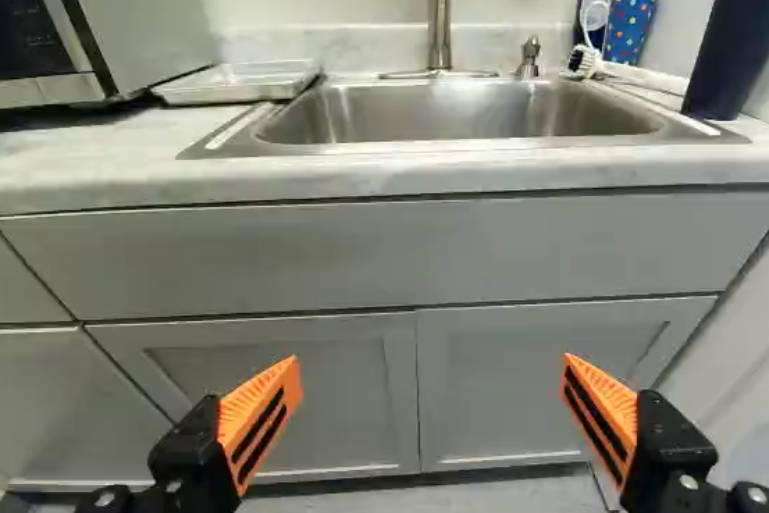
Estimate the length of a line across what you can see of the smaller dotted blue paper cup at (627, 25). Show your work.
True size ~ 7.6 cm
Opposite edges: (608, 23), (648, 28)
Size in pixels = sqrt((648 - 608)**2 + (28 - 23)**2) = 40 px
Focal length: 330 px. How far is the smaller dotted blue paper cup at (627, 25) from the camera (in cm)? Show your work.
Depth = focal length * true size / size in pixels = 330 * 7.6 / 40 = 62.7 cm
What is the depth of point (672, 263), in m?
0.438
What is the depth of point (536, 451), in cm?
79.3
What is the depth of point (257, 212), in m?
0.354
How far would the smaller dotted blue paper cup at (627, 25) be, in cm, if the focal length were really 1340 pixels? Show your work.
Depth = focal length * true size / size in pixels = 1340 * 7.6 / 40 = 254.6 cm
